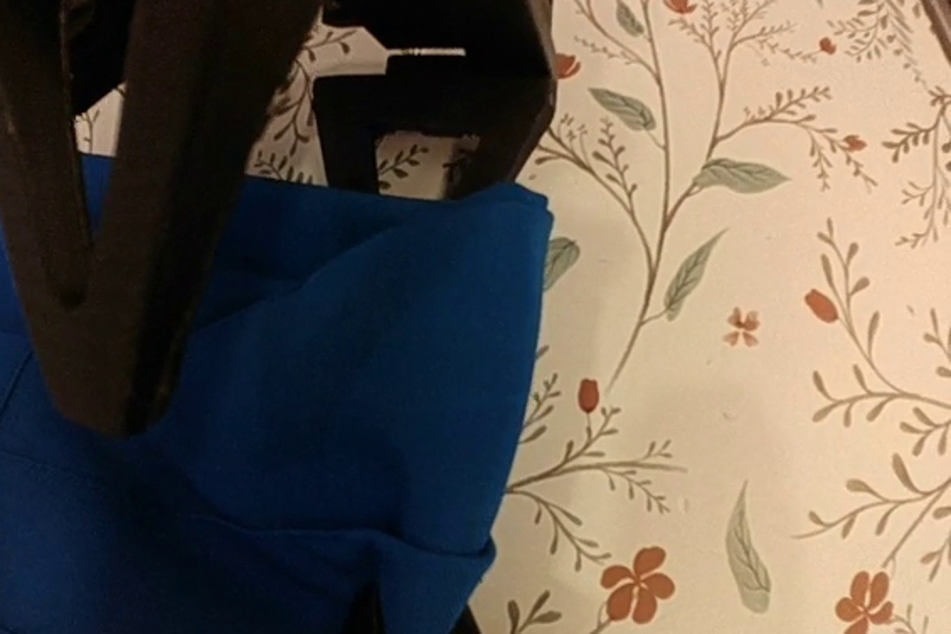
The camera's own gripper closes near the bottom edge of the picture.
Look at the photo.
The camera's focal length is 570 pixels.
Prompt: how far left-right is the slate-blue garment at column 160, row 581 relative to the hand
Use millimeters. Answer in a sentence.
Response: Measured sideways from the fingers, the position of the slate-blue garment at column 160, row 581 is 51 mm to the left.

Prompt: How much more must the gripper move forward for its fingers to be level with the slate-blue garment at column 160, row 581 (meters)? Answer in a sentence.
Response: The fingertips would draw level with the slate-blue garment at column 160, row 581 after a forward move of 0.006 m.

